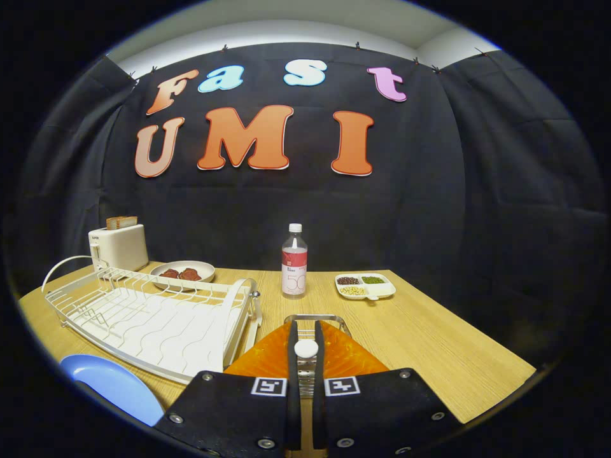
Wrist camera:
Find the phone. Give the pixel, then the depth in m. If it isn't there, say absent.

absent

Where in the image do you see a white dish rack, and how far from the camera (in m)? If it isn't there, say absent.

(x=158, y=318), 0.28 m

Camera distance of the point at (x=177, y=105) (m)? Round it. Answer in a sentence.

Along the camera's viewing axis, the point at (x=177, y=105) is 0.65 m out.

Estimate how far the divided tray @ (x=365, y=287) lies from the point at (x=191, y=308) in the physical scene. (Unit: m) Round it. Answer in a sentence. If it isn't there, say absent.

The vector from the point at (x=191, y=308) to the divided tray @ (x=365, y=287) has a length of 0.40 m.

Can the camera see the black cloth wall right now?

yes

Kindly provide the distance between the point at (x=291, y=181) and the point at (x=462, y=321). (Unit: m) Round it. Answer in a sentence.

The direct distance between the point at (x=291, y=181) and the point at (x=462, y=321) works out to 0.68 m.

